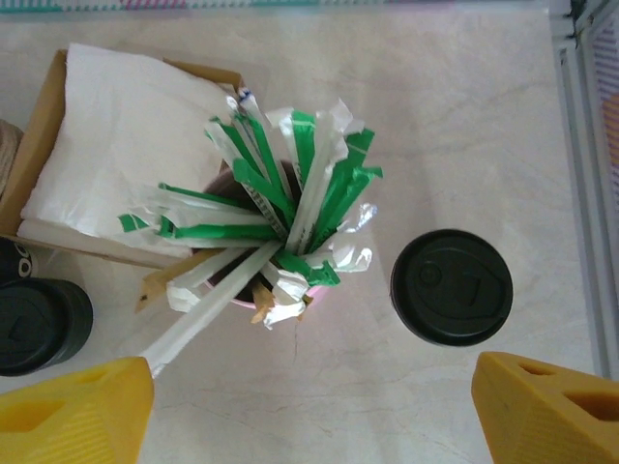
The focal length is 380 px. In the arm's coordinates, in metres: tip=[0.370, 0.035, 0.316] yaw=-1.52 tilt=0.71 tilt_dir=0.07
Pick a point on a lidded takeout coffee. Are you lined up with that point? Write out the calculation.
Lidded takeout coffee: at (452, 286)
Where the gripper would land if lowered vertically: (316, 342)
Offset right in the image ≈ 0.100 m
Offset up in the image ≈ 0.042 m
Image right, in the arm's axes = (cos(yaw), sin(yaw)) = (cos(-1.52), sin(-1.52)) = (0.051, -0.999)
Image up, in the arm's axes = (-sin(yaw), cos(yaw)) = (0.999, 0.051)
Move = offset right · image right + offset up · image up = 0.100 · (0.051, -0.999) + 0.042 · (0.999, 0.051) = (0.047, -0.098) m
Target = tip + move = (0.370, 0.035) + (0.047, -0.098) = (0.417, -0.063) m
Distance to move = √(0.047² + (-0.098)²) = 0.109 m
Lined up (within 0.02 m)? 0.109 ≥ 0.02, so no
